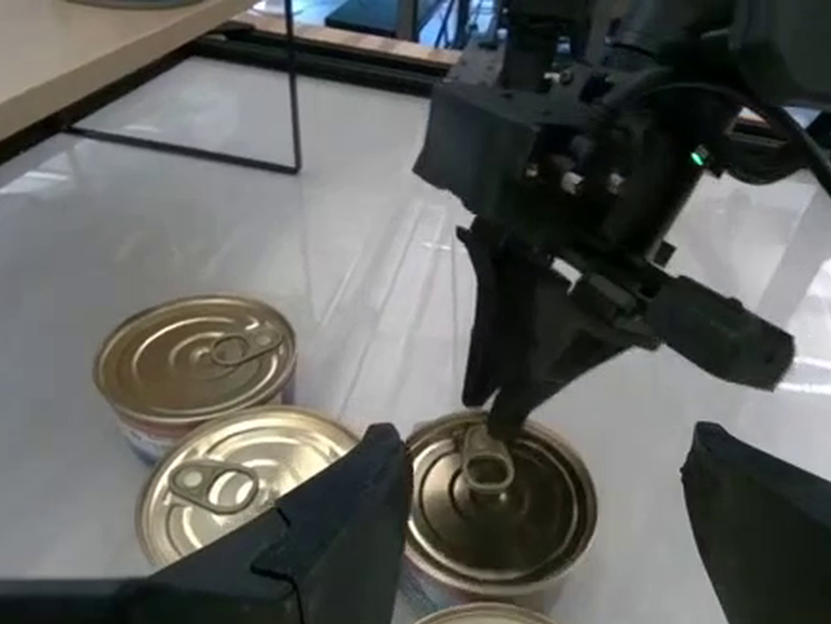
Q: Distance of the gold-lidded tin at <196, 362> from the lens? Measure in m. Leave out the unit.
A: 0.282
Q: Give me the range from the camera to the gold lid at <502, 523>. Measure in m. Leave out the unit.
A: 0.241
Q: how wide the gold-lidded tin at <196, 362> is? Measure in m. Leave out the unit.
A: 0.083
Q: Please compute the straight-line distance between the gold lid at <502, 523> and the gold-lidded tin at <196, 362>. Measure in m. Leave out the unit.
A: 0.157
